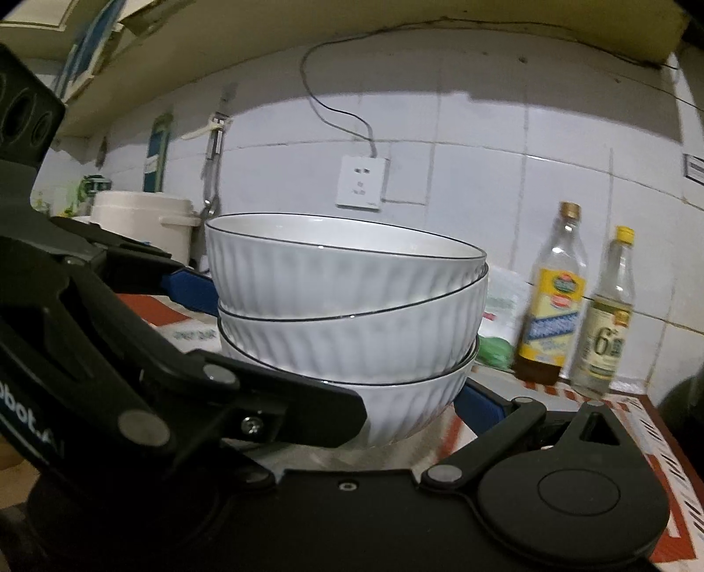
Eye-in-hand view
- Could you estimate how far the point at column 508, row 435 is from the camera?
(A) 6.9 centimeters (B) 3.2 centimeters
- A
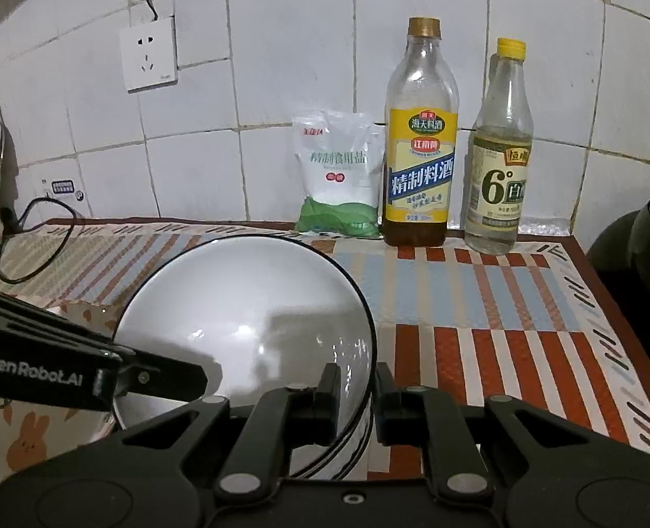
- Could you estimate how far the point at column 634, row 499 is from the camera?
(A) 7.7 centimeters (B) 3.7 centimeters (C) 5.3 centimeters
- B
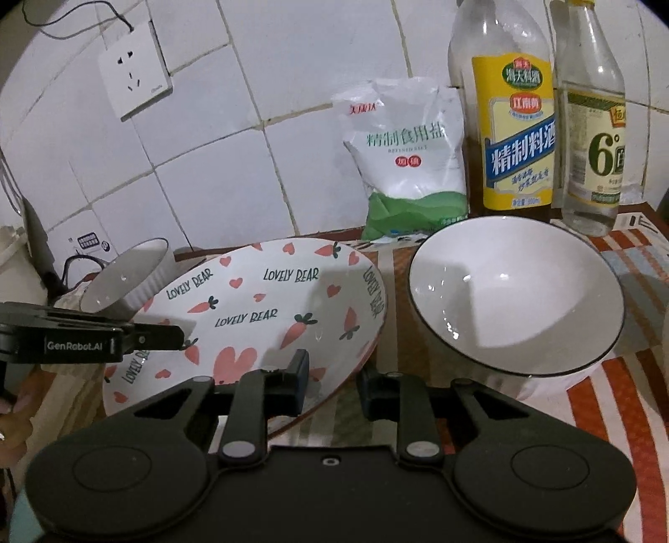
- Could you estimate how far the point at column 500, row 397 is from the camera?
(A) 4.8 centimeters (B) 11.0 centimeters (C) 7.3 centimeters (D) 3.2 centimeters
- C
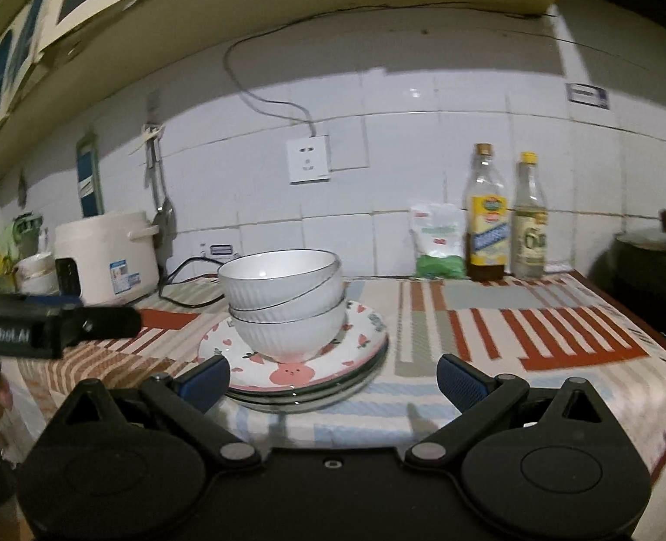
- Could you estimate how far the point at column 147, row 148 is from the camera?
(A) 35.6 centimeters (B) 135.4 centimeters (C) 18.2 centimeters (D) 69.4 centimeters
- D
